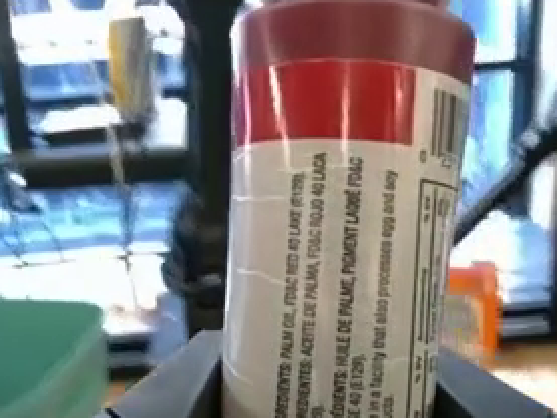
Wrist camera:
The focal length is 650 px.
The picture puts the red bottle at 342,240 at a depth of 7.8 cm.
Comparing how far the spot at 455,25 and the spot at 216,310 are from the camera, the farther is the spot at 216,310.
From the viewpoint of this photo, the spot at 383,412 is 7.9 cm away.
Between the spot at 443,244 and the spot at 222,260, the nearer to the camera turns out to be the spot at 443,244.
